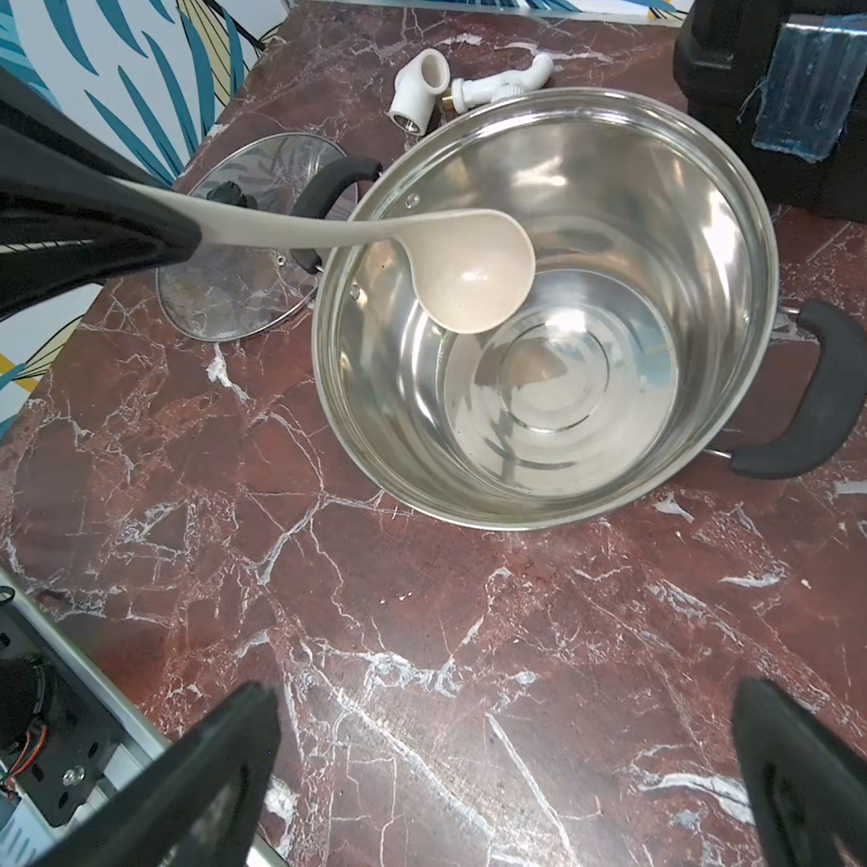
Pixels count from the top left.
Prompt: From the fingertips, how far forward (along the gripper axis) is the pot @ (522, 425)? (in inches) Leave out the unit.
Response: 10.6

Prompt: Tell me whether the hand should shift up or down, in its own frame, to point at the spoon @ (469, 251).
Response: up

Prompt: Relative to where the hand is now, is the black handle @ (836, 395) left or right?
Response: right

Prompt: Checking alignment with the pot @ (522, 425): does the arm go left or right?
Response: right

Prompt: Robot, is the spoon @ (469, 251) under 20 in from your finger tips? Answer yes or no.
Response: Yes.

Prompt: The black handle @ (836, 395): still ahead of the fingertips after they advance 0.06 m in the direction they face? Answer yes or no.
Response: Yes.

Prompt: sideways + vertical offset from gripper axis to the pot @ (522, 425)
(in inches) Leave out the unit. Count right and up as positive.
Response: [0.6, -3.1]

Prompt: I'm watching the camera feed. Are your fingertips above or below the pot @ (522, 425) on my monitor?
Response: Below.

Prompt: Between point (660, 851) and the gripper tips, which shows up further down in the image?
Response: Point (660, 851).

